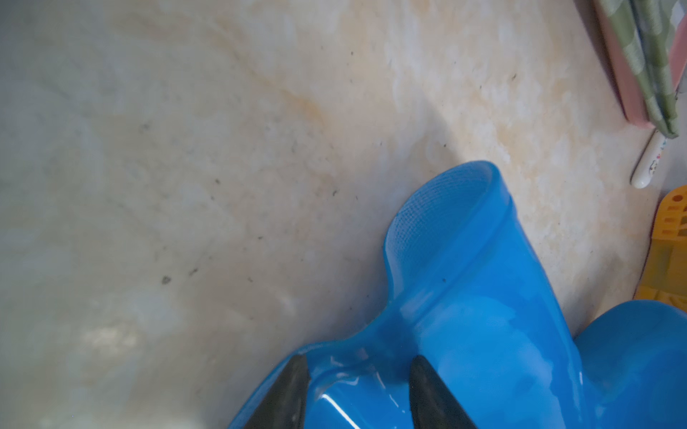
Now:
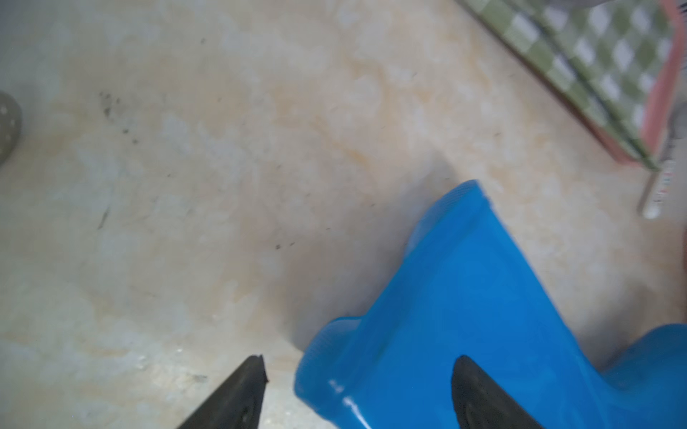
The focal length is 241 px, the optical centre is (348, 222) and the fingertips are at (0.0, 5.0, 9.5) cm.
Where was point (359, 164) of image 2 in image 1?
[313, 121]
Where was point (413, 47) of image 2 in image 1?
out of view
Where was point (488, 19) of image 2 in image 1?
out of view
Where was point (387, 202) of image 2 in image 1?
[358, 186]
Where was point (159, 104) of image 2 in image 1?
out of view
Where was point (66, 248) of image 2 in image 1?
out of view
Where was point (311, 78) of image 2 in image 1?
out of view
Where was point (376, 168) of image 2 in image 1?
[340, 130]
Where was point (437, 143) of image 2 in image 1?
[434, 88]
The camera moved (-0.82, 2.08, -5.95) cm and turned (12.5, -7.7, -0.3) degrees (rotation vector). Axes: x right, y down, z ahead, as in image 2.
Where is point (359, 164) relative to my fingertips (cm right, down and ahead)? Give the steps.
Match in image 1: (313, 121)
Lens distortion: small
With the camera's turn undone = (313, 121) rotated by (-12.5, 7.7, 0.3) degrees = (347, 179)
Disparity in y = 179 − 164 = 15 px
Pixels from centre = 179 − 222 = -43 px
Depth = (focal length × move down − pixels from centre × move ahead) ÷ disparity = (241 × 2.08 − (-43) × (-5.95)) ÷ 15 = (501.28 − 255.85) ÷ 15 = 245.43 ÷ 15 = 16.4 cm
Right of the camera ≈ 0.7 cm
Down from the camera ≈ -3.7 cm
Offset = (right, down, depth) − fingertips = (0.7, -3.7, 16.4) − (0.0, 5.0, 9.5) = (0.7, -8.7, 6.9) cm
Is that point where the fingertips would close? no
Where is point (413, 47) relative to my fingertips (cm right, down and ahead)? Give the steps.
Match in image 1: out of view, so can't triangulate
Depth ≈ 17.4 cm
Right of the camera ≈ 4.7 cm
Down from the camera ≈ -11.9 cm
Offset = (right, down, depth) − fingertips = (4.7, -11.9, 17.4) − (0.0, 5.0, 9.5) = (4.7, -16.9, 7.9) cm
Is that point where the fingertips would close? no
